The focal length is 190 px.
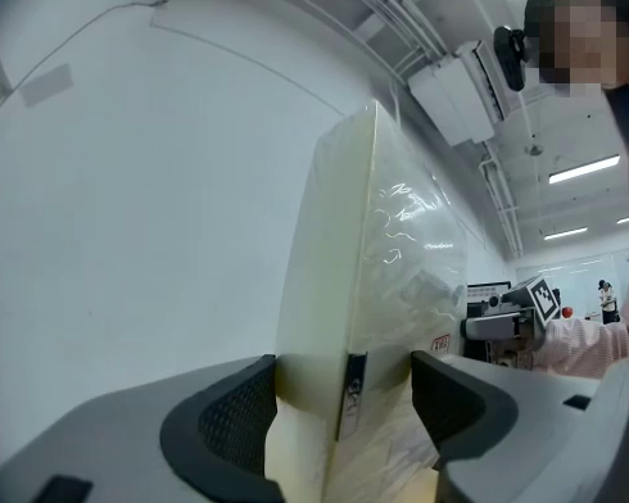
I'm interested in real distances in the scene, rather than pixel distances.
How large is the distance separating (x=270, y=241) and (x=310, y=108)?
72.5cm

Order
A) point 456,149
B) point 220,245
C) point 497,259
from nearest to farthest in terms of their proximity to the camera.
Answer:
1. point 220,245
2. point 456,149
3. point 497,259

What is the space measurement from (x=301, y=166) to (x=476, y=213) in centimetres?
319.8

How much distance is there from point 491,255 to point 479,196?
117.0cm

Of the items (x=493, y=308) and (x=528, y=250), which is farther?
(x=528, y=250)

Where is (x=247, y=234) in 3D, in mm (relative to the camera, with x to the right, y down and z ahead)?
(-211, -54, 607)

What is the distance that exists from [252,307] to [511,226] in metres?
4.732

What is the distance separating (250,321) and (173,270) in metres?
0.256

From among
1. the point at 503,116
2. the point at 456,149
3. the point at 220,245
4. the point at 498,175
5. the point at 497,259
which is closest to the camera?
the point at 220,245

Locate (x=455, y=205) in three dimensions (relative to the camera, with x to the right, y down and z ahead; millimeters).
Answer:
(1578, -548, 1819)

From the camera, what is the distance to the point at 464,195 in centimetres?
219.9

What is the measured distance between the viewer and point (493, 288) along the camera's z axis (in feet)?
2.345

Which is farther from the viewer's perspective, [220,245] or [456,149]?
[456,149]

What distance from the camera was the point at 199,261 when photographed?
519mm

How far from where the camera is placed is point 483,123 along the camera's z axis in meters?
1.292

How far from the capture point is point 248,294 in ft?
1.873

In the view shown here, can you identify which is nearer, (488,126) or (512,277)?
(488,126)

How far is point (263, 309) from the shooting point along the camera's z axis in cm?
58.5

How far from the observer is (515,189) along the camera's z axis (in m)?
2.555

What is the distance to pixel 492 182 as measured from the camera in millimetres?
1911

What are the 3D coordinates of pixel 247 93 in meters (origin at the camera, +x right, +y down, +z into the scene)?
(-0.306, -0.658, 0.688)

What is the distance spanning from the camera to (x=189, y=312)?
476mm

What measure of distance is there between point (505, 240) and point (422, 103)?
456.3 cm
